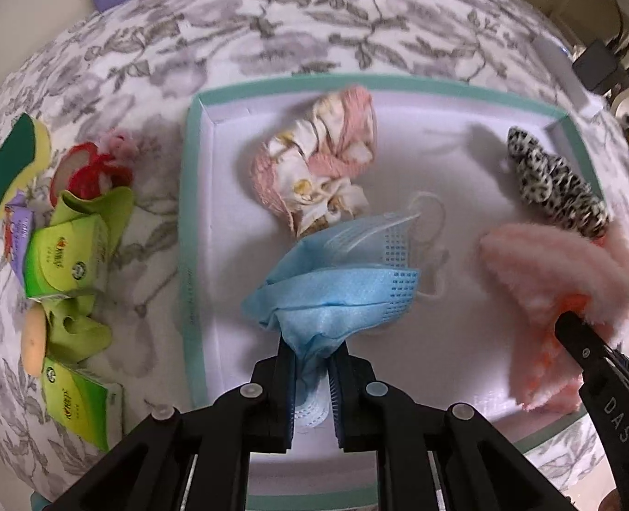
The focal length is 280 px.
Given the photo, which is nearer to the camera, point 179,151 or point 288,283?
point 288,283

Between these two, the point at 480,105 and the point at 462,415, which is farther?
the point at 480,105

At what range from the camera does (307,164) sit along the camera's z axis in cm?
13.0

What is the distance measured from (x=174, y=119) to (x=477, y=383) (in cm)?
26.7

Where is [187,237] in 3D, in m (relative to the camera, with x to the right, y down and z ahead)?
(-0.062, -0.009, 0.129)

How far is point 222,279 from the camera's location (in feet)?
0.486

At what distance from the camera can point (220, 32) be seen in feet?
0.620

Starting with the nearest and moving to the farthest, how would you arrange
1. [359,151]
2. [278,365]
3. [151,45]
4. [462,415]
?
[462,415], [278,365], [359,151], [151,45]

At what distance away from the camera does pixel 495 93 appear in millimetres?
147

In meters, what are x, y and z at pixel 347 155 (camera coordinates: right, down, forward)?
(0.017, -0.051, 0.137)

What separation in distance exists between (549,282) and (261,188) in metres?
0.154

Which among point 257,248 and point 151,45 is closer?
point 257,248

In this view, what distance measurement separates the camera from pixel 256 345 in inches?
5.60

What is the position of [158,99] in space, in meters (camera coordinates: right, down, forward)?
(-0.122, -0.125, 0.175)

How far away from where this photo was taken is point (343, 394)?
2.99 inches

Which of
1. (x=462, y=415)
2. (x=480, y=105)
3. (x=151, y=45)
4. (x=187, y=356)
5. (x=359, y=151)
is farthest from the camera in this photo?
(x=151, y=45)

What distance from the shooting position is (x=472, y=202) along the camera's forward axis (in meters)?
0.157

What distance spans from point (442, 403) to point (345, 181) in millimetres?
135

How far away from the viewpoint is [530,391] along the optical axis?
12.8cm

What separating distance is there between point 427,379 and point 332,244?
99 millimetres

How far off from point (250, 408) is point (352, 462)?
0.106 metres

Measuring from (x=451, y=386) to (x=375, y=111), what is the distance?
0.177 m

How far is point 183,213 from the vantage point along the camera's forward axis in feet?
0.420
